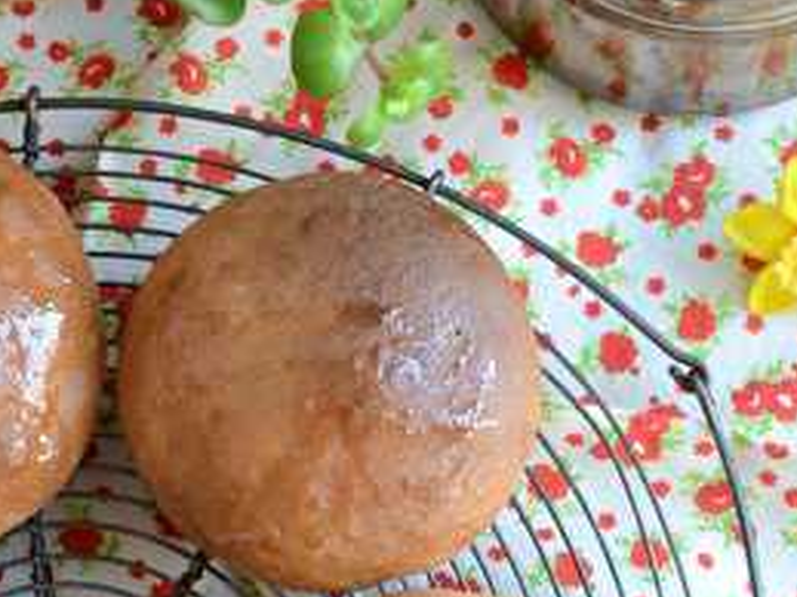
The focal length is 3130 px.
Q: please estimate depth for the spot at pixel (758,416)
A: 73.4 centimetres
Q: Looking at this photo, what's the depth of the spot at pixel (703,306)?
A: 73.6 centimetres
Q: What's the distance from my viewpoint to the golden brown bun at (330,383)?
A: 64.2 centimetres
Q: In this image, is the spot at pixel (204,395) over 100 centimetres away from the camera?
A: No
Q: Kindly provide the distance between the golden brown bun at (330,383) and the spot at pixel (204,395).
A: 2.7 centimetres
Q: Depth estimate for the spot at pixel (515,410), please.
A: 65.9 centimetres
